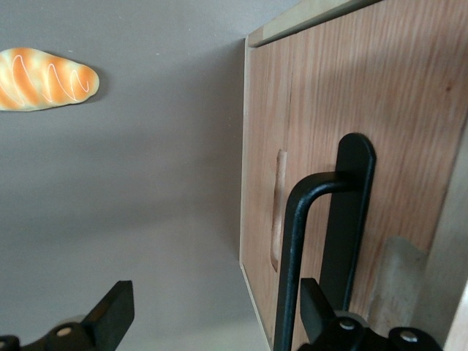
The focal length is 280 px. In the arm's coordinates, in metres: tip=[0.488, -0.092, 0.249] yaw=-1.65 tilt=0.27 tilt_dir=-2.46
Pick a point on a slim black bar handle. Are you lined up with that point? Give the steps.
Slim black bar handle: pixel (292, 248)
Going straight down, the gripper lands at: (192, 155)
Offset right in the picture ≈ 0.041 m
Offset up in the picture ≈ 0.017 m (as if seen from straight overhead; perspective puts the point's pixel below the landing spot)
Picture right, in the arm's axes = (cos(yaw), sin(yaw)) = (cos(-1.65), sin(-1.65)) = (-0.079, -0.997)
Picture up, in the arm's axes = (-sin(yaw), cos(yaw)) = (0.997, -0.079)
Move = offset right × picture right + offset up × picture up = 0.041 × (-0.079, -0.997) + 0.017 × (0.997, -0.079) = (0.014, -0.042) m
Target = tip + move = (0.488, -0.092) + (0.014, -0.042) = (0.502, -0.134) m
Length of the move = √(0.014² + (-0.042)²) = 0.044 m
Lined up (within 0.02 m)? 0.044 ≥ 0.02, so no
